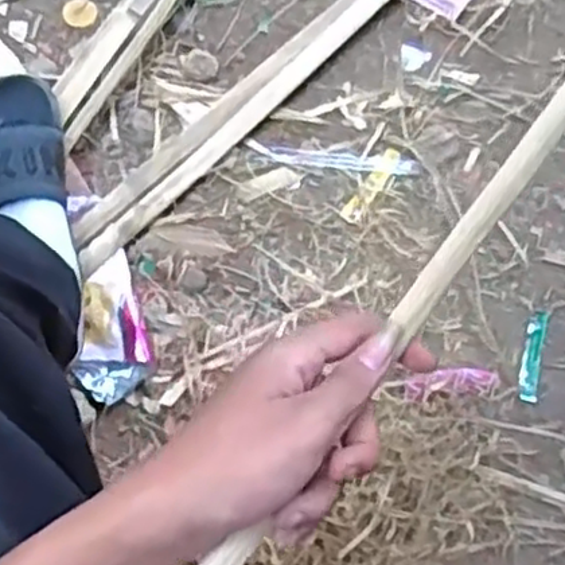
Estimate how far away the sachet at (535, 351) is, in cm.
86.2
